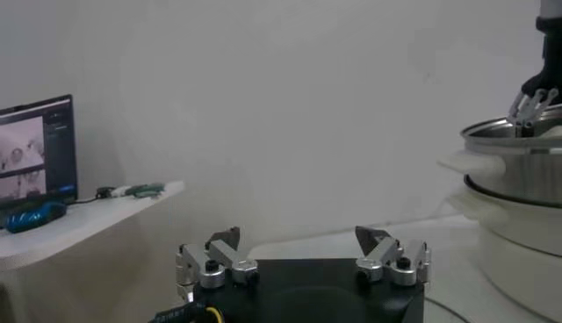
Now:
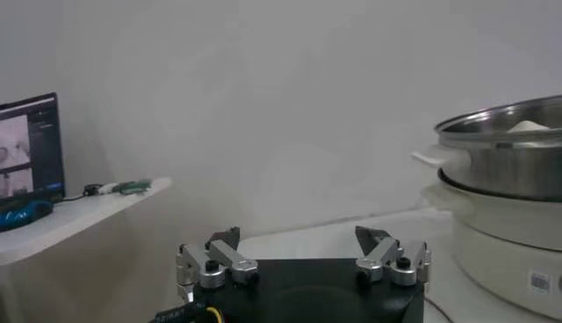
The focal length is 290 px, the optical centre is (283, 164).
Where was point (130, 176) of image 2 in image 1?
[143, 179]
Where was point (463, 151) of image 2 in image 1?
[493, 157]
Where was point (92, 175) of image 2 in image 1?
[105, 177]
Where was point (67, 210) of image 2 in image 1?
[80, 212]
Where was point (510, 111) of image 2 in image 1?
[542, 117]
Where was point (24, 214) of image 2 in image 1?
[37, 216]
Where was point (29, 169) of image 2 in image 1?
[42, 171]
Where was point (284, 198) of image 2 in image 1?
[297, 204]
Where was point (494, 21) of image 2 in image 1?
[518, 24]
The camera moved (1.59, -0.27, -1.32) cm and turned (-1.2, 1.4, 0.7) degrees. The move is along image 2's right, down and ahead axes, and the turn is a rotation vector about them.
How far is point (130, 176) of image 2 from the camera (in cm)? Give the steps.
Match in image 1: (143, 179)
Lens distortion: small
Without the rotation = (143, 179) rotated by (1.2, -1.4, -0.7) degrees = (134, 175)
Disparity in x = 134 - 130 = 4 px, too small to triangulate
Depth ≈ 77.5 cm
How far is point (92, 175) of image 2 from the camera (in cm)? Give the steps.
Match in image 1: (105, 177)
Lens distortion: small
Without the rotation = (105, 177) rotated by (1.2, -1.4, -0.7) degrees = (95, 173)
Disparity in x = 95 - 92 = 3 px, too small to triangulate
Depth ≈ 78.8 cm
